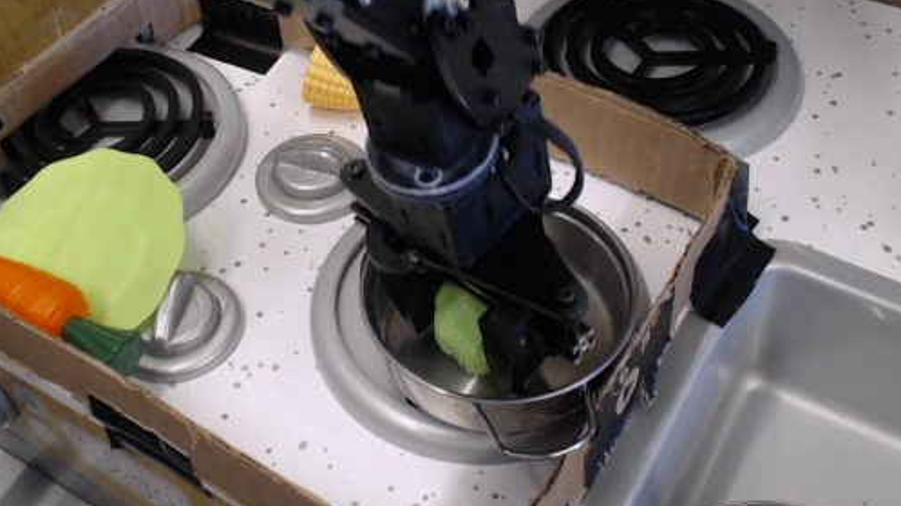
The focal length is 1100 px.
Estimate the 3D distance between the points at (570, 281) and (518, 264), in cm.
1.8
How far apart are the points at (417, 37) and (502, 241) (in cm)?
10.3
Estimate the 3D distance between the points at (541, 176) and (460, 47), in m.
0.093
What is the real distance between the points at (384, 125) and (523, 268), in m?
0.071
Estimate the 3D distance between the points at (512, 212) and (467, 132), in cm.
5.0
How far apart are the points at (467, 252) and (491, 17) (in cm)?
8.7
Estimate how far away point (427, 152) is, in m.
0.306
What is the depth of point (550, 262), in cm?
34.3
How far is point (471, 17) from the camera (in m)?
0.272
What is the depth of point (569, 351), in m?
0.346
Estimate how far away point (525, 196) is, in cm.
35.2
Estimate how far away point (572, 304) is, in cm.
33.2
